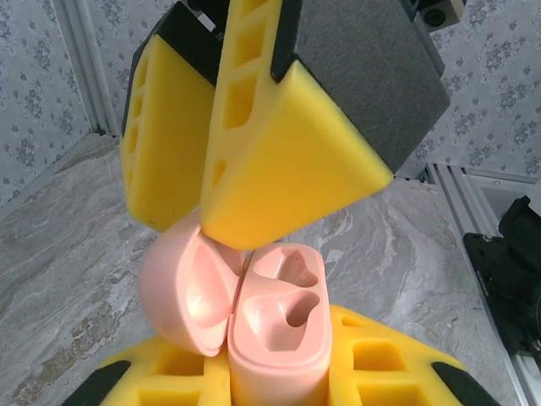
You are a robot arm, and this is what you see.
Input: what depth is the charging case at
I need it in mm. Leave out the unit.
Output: 70
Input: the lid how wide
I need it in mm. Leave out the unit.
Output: 20
